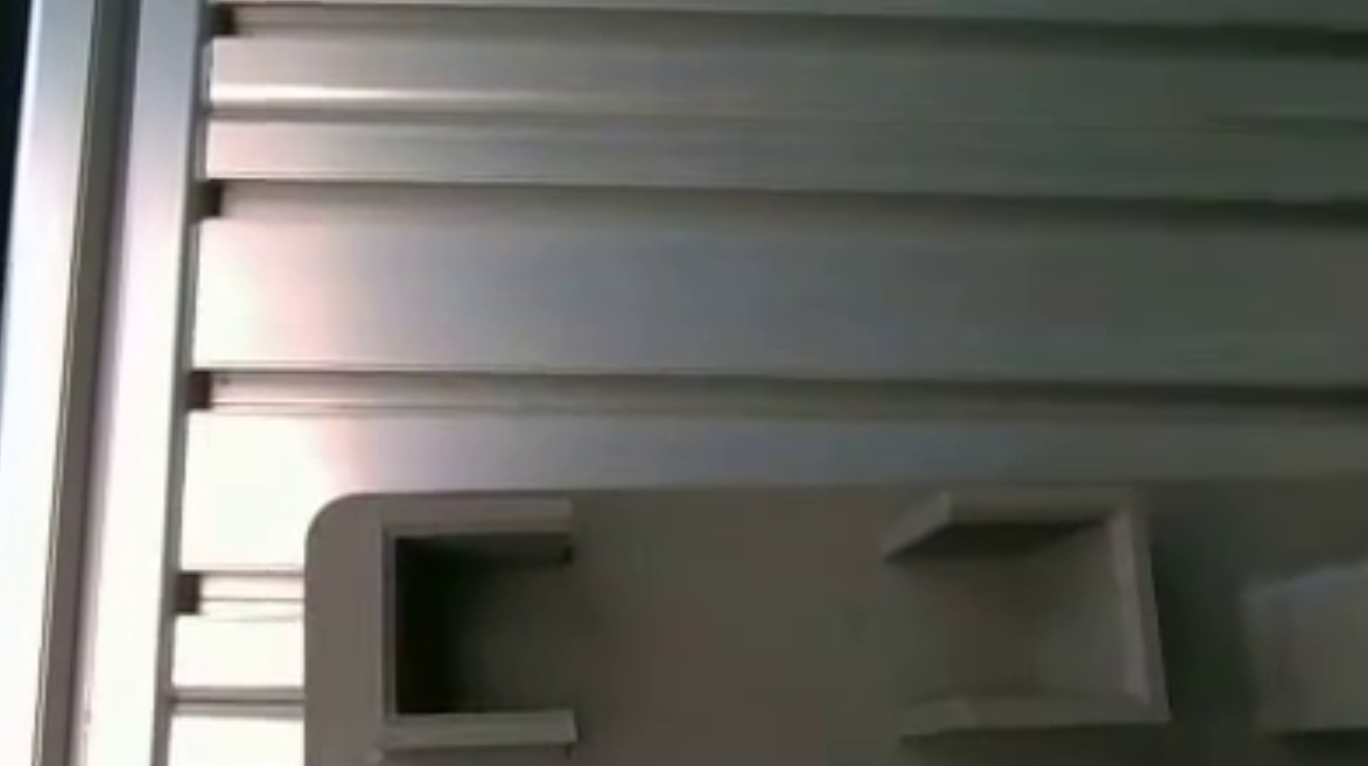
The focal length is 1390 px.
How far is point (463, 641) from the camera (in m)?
0.255
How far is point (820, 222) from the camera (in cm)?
28.1
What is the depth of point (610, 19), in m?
0.289
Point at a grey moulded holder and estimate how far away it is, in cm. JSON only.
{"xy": [1030, 578], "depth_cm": 25.7}
